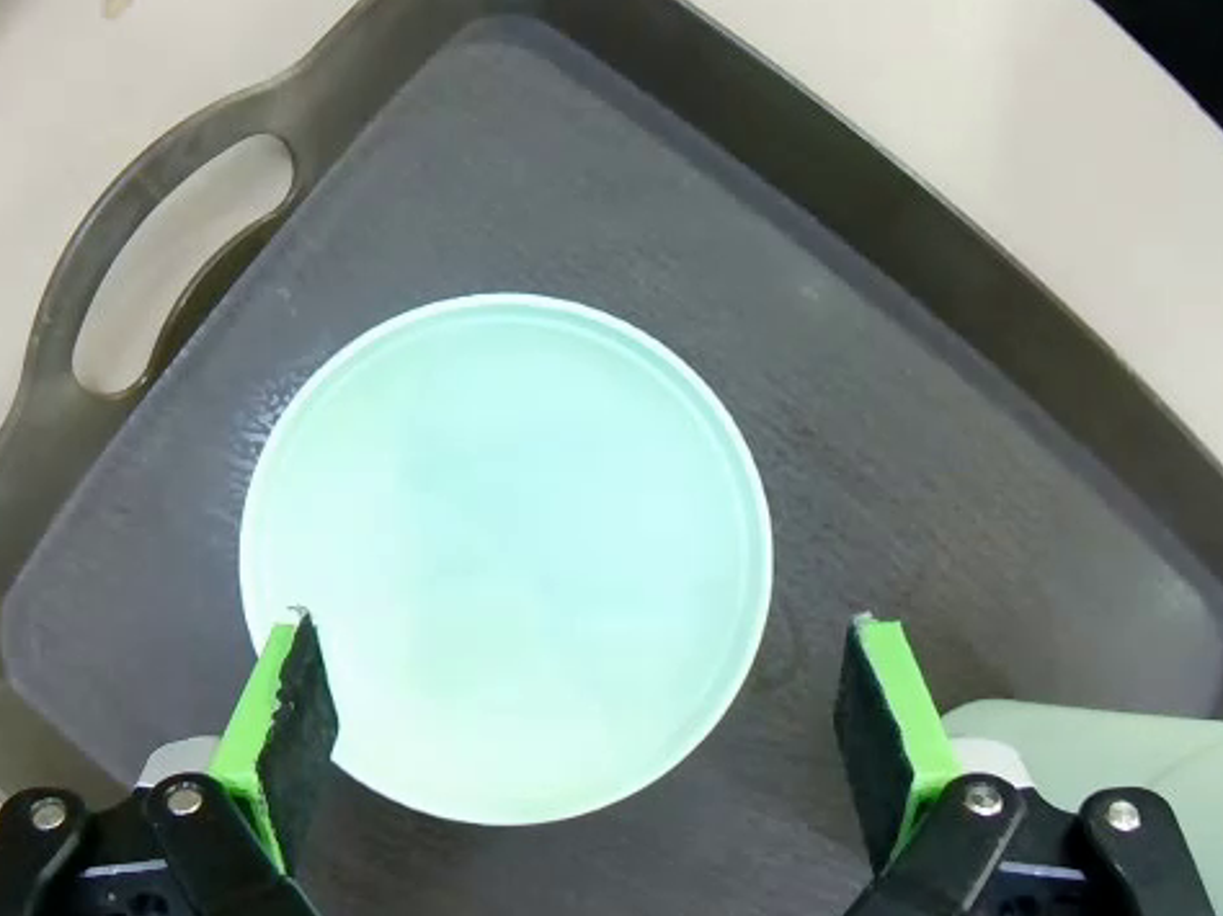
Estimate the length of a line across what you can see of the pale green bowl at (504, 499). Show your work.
Real span ≈ 11.3 cm
Opposite edges: (357, 338), (663, 773)
Span in pixels = sqrt((663 - 357)^2 + (773 - 338)^2) = 532 px
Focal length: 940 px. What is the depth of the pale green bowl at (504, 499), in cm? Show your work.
Depth = focal length * real span / span in pixels = 940 * 11.3 / 532 = 20.0 cm
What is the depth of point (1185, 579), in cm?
27.5
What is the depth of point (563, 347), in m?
0.203
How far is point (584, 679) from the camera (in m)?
0.196
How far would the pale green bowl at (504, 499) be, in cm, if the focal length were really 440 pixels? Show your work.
Depth = focal length * real span / span in pixels = 440 * 11.3 / 532 = 9.3 cm
